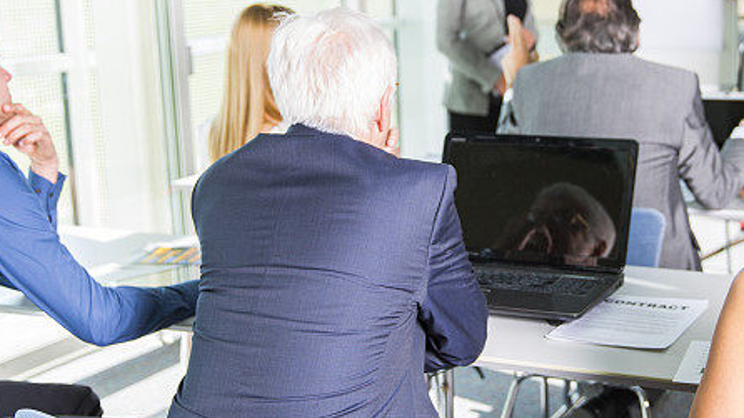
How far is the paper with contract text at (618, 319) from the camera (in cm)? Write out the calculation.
Edge pixels: (548, 337), (708, 302)
True size ~ 32.6 cm
Size in the image = sqrt((708 - 548)**2 + (337 - 302)**2) = 164 px
Focal length ~ 1100 px
Depth = focal length * true size / size in the image = 1100 * 32.6 / 164 = 218.7 cm
